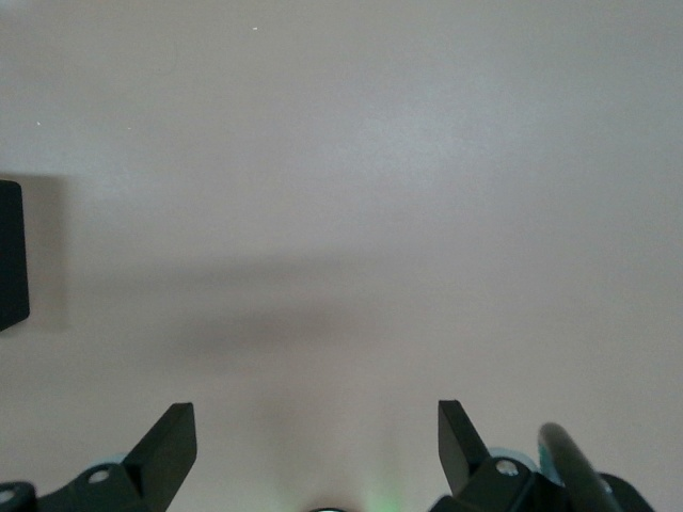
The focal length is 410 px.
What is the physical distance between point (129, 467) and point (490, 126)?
24.15 inches

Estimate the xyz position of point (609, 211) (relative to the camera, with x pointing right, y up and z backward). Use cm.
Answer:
(39.9, 6.9, -61.5)

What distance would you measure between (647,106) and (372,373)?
0.571 m

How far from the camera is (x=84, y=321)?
681 millimetres

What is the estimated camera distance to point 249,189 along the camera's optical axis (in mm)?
633

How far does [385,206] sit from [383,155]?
0.250 feet

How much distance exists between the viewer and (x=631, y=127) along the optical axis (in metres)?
0.594

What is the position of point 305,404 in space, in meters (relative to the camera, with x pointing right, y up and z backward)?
(-0.064, -0.247, -0.690)

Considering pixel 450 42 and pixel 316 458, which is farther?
pixel 316 458

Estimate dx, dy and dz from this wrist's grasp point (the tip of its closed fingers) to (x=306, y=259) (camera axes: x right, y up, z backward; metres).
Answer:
(-0.048, 0.057, -0.484)

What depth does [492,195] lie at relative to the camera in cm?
61.9

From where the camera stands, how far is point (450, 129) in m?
0.606

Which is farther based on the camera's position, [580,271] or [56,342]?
[56,342]

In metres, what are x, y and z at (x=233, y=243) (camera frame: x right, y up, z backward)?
(-0.174, 0.022, -0.649)

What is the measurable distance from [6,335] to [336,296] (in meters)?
0.563

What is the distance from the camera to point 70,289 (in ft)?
2.204

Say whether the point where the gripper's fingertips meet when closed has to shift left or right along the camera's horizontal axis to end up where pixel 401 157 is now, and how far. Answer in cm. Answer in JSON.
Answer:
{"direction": "right", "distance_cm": 9.7}

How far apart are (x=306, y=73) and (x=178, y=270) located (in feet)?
1.192

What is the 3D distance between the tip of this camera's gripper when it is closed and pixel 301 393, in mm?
552

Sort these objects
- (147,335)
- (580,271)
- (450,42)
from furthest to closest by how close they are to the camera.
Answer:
1. (147,335)
2. (580,271)
3. (450,42)

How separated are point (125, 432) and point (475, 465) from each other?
30.38 inches

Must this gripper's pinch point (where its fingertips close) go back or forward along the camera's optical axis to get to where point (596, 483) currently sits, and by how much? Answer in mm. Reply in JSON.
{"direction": "back", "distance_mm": 69}

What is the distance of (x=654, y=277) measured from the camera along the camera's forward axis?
0.628 m

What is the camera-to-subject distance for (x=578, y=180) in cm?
61.0

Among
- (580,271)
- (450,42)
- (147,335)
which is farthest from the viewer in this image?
(147,335)

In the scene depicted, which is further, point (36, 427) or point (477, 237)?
point (36, 427)

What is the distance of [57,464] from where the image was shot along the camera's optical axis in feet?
2.394
